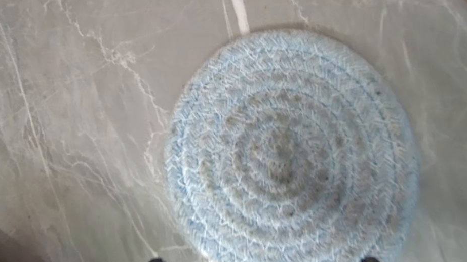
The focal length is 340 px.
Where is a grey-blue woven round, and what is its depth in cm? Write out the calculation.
Pixel: (292, 155)
Edge pixels: (170, 137), (418, 193)
Span in pixels = √((418 − 170)² + (193 − 137)²) = 254 px
Real span ≈ 10.7 cm
Depth = focal length × real span ÷ span in pixels = 340 × 10.7 ÷ 254 = 14.3 cm
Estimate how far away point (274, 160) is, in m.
0.148
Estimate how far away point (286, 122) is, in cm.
14.9
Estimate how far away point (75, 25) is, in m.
0.173
